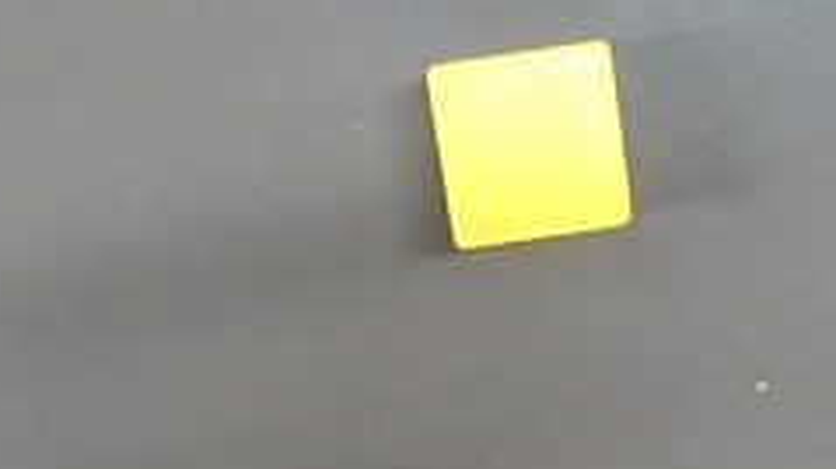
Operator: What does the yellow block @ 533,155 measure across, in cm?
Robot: 4.9 centimeters
